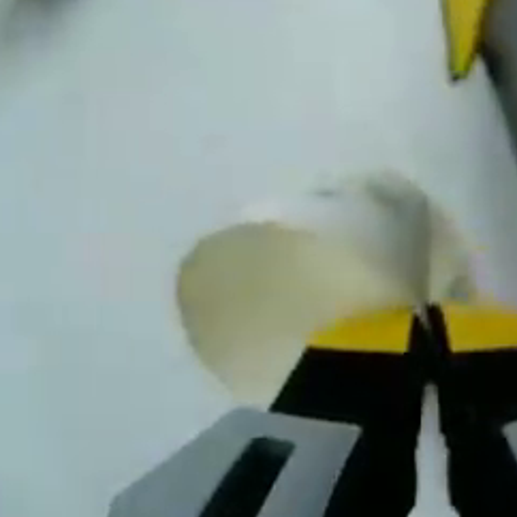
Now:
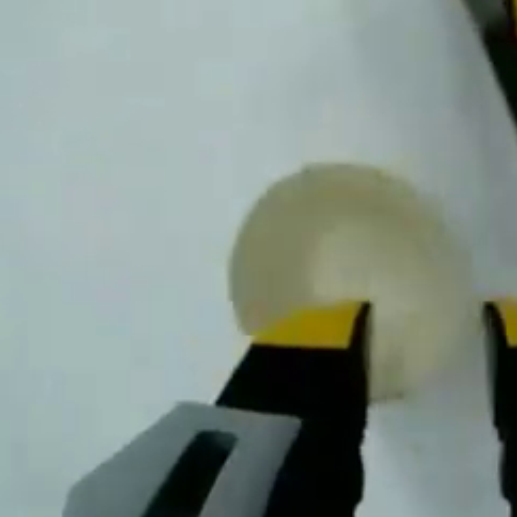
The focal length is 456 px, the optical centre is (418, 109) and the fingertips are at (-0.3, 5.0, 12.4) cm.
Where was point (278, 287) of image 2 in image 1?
[328, 303]
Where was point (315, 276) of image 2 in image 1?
[362, 294]
